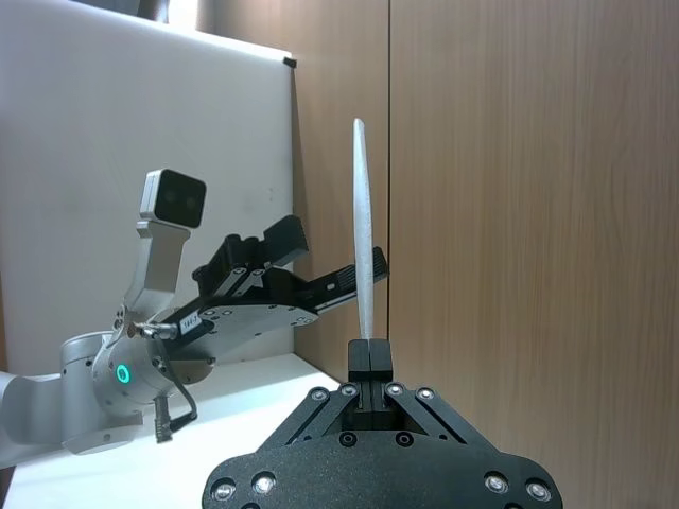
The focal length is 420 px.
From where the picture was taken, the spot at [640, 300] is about 0.356 meters away.
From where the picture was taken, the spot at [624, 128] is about 0.359 meters away.
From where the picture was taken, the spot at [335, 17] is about 0.745 meters away.
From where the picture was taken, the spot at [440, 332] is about 0.573 meters away.
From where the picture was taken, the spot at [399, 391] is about 0.138 meters away.
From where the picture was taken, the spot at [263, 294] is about 0.236 meters away.
